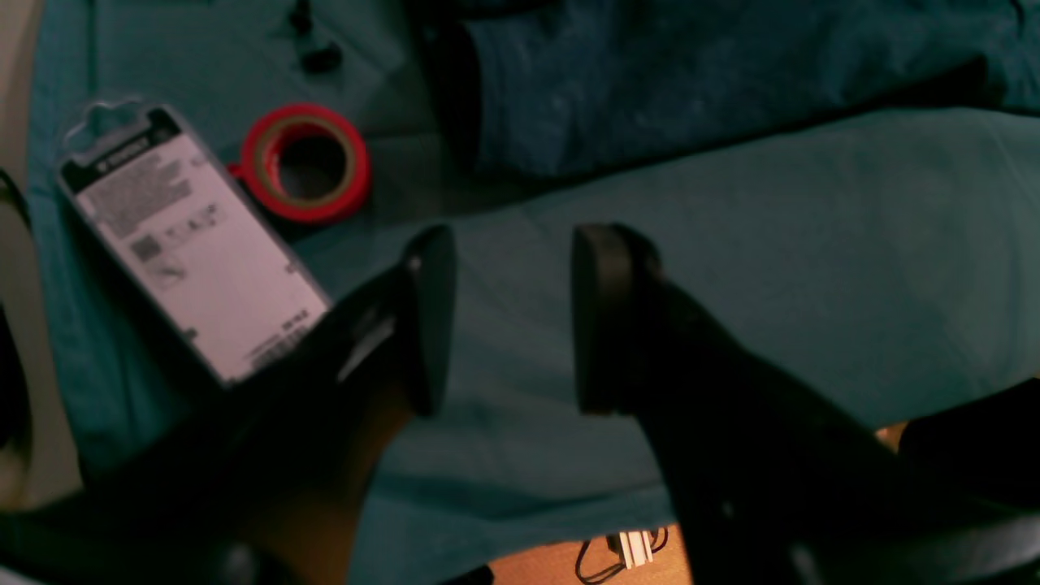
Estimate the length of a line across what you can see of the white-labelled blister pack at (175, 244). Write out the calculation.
True span ≈ 4.8 cm
Endpoints: (133, 279), (241, 191)
Span in pixels = √((241 - 133)² + (279 - 191)²) = 139 px
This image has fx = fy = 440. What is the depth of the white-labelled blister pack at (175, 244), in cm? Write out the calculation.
Distance from the camera = focal length · true span / span in pixels = 440 · 4.8 / 139 = 15.2 cm
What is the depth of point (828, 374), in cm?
22.0
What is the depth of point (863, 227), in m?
0.227
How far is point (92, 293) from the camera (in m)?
0.164
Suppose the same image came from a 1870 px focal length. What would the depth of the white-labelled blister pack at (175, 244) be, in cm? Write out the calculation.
Distance from the camera = focal length · true span / span in pixels = 1870 · 4.8 / 139 = 64.6 cm
